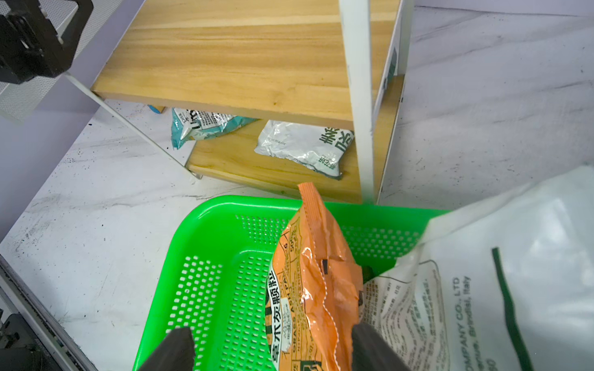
**Question:** Can you tell how far point (250, 329) is from the camera? Roughly is fine.
**Answer:** About 34 centimetres.

**Question:** I'd like the distance from the camera to point (301, 64). Roughly is fine.
**Answer:** Point (301, 64) sits about 21 centimetres away.

**Question:** What distance is there between point (211, 350) and point (526, 256)? Roughly is fine.
**Answer:** The distance is about 34 centimetres.

**Question:** From this vantage point, how far off is point (518, 29)? Roughly is fine.
**Answer:** It's roughly 43 centimetres from the lens.

**Question:** Depth of point (526, 256) from the viewer? Roughly is fine.
**Answer:** About 10 centimetres.

**Question:** Please report the distance between the lens and point (211, 350). Roughly is fine.
**Answer:** 33 centimetres, roughly.

**Question:** how far is point (518, 29) from point (250, 329) in real life
Roughly is fine.
**Answer:** Straight line: 54 centimetres.

